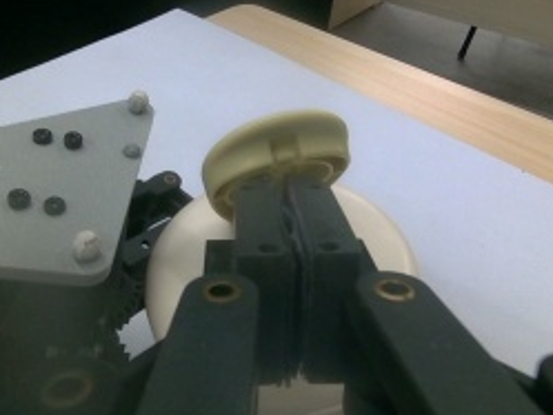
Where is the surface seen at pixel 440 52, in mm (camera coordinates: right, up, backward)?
(586, 560, -1762)

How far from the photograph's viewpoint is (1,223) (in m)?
0.086

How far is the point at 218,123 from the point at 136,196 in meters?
0.206

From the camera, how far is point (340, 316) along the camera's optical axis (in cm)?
7.9

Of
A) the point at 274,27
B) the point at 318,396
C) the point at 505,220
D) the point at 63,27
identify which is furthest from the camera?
the point at 63,27

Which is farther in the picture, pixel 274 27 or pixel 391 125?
pixel 274 27

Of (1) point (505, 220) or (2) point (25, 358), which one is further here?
(1) point (505, 220)

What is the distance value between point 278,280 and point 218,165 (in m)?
0.032

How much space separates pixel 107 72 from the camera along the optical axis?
1.425 feet

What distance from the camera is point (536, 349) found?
24.3 cm

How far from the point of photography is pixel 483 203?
311 mm

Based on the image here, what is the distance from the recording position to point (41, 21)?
0.727 m

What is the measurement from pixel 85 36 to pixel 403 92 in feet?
1.977

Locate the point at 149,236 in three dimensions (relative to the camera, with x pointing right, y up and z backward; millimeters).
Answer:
(-45, -10, -168)

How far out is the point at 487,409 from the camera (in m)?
0.052

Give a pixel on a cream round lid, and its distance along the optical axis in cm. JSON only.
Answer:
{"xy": [276, 145], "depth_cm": 10.1}

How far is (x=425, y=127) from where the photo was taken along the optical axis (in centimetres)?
36.6

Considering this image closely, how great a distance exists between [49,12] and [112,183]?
773 mm
